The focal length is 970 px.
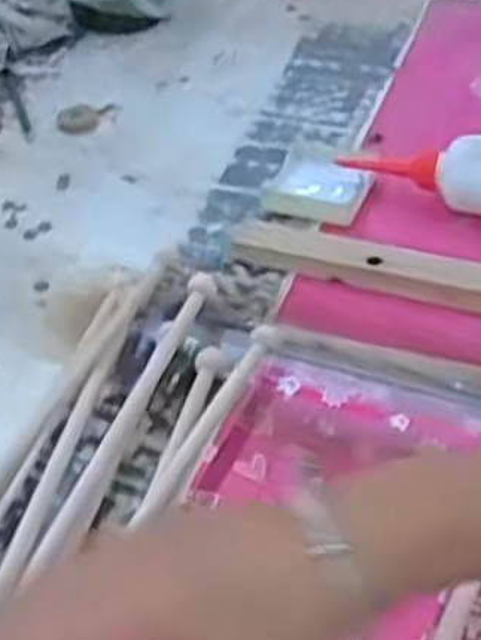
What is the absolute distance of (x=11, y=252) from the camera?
2.309 feet

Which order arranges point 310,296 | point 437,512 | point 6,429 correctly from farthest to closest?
point 310,296, point 6,429, point 437,512

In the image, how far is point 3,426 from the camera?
0.58 m

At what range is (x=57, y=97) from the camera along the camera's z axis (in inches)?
33.72

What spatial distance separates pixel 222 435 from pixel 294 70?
418 mm

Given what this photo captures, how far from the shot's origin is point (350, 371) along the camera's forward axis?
596 millimetres

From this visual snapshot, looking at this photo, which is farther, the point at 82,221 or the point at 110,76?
the point at 110,76

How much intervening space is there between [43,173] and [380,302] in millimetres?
303

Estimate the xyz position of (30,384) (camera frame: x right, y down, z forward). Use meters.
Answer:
(-0.131, 0.040, 0.605)

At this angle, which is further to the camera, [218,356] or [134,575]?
[218,356]

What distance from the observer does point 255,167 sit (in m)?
0.76

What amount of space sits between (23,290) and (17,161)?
163 mm

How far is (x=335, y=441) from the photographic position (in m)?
0.56

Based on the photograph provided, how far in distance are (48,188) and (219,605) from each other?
49.6 cm

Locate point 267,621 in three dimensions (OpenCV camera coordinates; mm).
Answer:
(8, 97, 325)

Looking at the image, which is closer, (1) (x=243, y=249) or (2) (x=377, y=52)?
(1) (x=243, y=249)

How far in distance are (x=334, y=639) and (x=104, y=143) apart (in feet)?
1.82

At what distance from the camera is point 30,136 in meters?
0.82

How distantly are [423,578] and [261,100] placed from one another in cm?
57.2

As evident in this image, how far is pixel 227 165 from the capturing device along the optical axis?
2.534 feet

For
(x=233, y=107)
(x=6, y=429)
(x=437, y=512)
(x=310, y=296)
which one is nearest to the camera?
(x=437, y=512)

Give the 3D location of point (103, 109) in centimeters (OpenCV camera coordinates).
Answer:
(-11.9, -18.4, 82.8)

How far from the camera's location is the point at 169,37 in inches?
35.93
